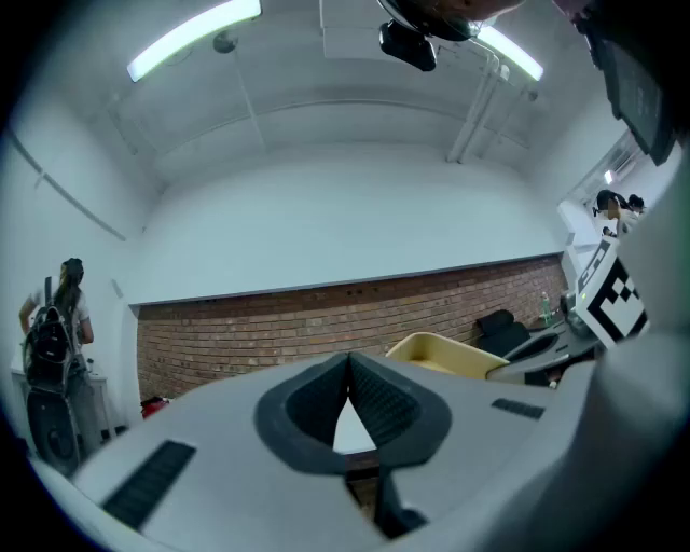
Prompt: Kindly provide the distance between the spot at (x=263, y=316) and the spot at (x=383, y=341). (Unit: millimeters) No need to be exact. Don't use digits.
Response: eight hundred thirty-six millimetres

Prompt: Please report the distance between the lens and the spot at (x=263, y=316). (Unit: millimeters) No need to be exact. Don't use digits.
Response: one thousand fifty-one millimetres

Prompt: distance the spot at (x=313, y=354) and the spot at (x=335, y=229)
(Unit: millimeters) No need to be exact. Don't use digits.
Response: eight hundred seven millimetres

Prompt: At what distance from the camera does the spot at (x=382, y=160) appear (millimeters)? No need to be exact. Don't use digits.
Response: one thousand one hundred twelve millimetres

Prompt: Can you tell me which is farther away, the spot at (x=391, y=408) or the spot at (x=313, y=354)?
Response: the spot at (x=313, y=354)

